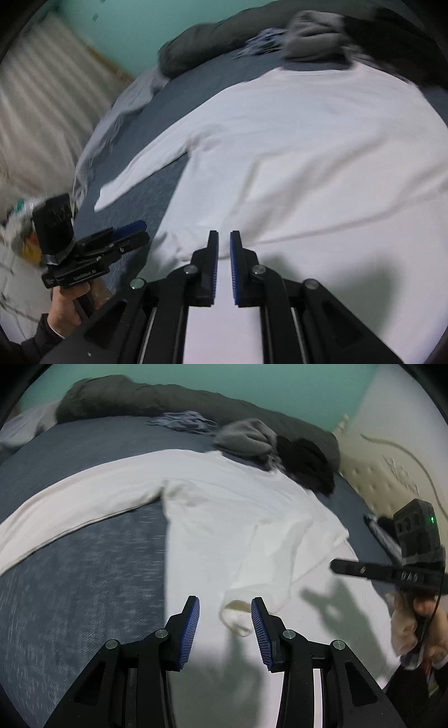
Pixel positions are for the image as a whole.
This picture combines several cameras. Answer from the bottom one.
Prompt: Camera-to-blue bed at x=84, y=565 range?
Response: The camera is 14.6cm from the blue bed at x=84, y=565.

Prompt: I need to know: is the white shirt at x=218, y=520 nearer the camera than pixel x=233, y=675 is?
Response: no

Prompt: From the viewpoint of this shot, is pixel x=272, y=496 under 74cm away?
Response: yes

